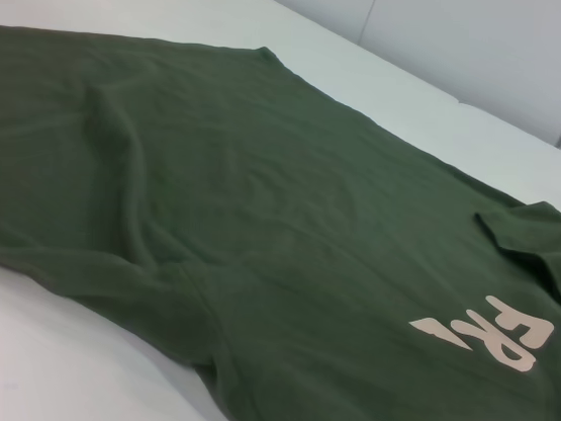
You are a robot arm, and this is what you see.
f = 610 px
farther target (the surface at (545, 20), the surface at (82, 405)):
The surface at (545, 20)
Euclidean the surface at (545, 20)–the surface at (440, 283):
643 millimeters
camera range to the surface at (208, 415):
262 millimeters
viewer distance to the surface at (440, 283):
424 millimeters
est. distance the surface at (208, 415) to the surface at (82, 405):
52 millimeters
